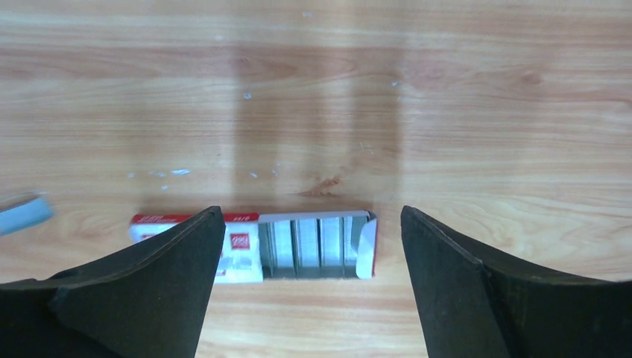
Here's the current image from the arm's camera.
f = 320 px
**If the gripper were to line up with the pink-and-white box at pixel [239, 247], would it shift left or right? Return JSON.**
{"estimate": "left"}

